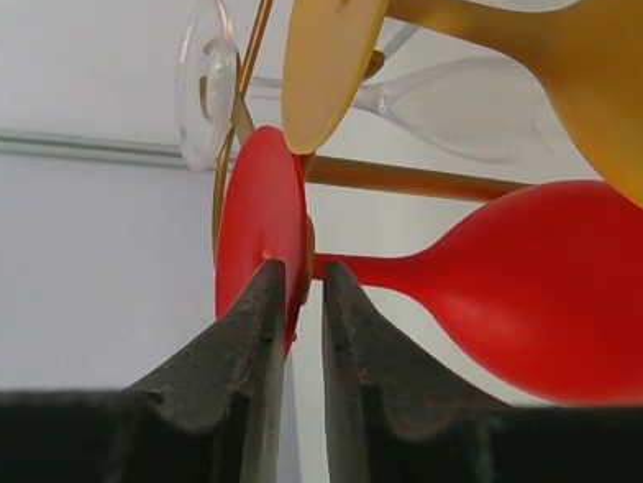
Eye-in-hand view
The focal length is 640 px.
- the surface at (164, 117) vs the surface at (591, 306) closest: the surface at (591, 306)
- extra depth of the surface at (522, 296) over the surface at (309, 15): 3.7 cm
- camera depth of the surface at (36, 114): 88.5 cm
